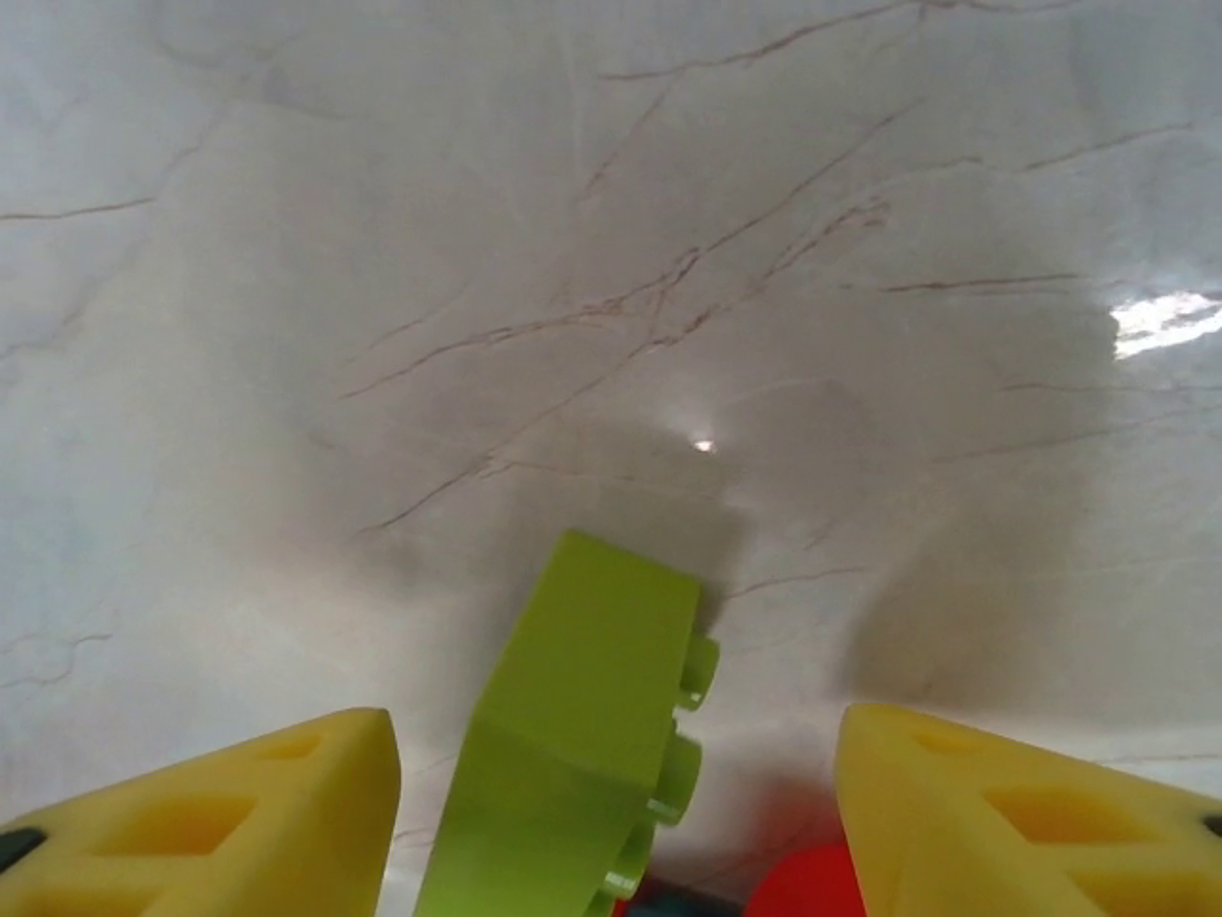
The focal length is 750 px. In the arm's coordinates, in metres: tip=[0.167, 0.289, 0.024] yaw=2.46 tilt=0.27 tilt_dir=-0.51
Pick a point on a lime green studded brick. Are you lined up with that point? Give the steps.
Lime green studded brick: pixel (575, 763)
Spot straight below the gripper: (614, 744)
Error right in the picture ≈ 0.000 m
Error up in the picture ≈ 0.017 m, ignoring height (the point only appears below the landing spot because of the viewpoint)
Picture right, in the arm's axes = (cos(yaw), sin(yaw)) = (cos(2.46), sin(2.46)) = (-0.777, 0.630)
Picture up, in the arm's axes = (-sin(yaw), cos(yaw)) = (-0.630, -0.777)
Move = error right × picture right + error up × picture up = 0.000 × (-0.777, 0.630) + 0.017 × (-0.630, -0.777) = (-0.011, -0.013) m
Goal = tip + move = (0.167, 0.289) + (-0.011, -0.013) = (0.156, 0.276) m
Distance to move = √((-0.011)² + (-0.013)²) = 0.017 m
Lined up (within 0.02 m)? 0.017 < 0.02, so yes
